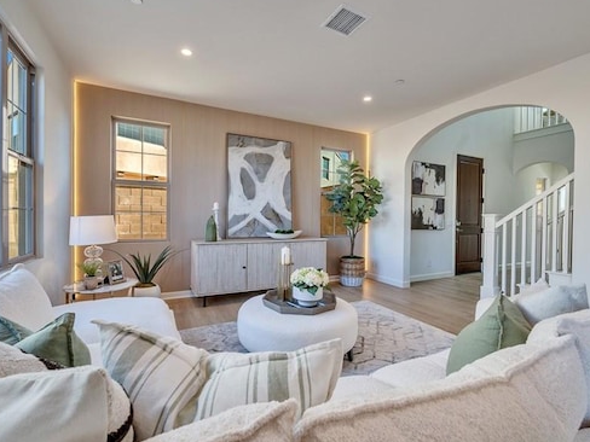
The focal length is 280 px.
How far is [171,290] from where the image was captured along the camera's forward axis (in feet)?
12.5

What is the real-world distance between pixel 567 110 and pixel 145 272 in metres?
4.48

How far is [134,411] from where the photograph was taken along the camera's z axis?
1.89 feet

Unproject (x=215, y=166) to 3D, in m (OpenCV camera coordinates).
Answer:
(-1.13, -0.79, 4.04)

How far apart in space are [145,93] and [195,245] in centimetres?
203

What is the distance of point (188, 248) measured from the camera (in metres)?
3.92

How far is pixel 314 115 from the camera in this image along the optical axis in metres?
4.32

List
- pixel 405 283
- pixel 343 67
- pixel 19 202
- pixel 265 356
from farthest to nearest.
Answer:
pixel 405 283, pixel 343 67, pixel 19 202, pixel 265 356

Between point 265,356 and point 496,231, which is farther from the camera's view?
point 496,231

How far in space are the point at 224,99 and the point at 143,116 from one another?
3.44 feet

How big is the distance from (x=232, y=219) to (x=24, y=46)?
8.59 ft

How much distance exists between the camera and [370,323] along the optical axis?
118 inches

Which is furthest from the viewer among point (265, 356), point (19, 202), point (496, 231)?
point (496, 231)

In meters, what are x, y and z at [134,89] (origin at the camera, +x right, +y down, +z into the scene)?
(-1.97, -1.62, 3.49)

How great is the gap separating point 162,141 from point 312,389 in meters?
3.97

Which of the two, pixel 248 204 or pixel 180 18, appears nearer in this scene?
pixel 180 18

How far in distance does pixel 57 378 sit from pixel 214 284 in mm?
3238

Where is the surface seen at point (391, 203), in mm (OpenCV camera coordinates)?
(1640, -299, 4796)

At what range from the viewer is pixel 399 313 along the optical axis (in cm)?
331

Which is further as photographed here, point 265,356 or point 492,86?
point 492,86

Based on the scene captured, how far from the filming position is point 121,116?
3526mm

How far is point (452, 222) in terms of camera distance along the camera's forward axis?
214 inches

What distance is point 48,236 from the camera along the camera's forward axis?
97.6 inches
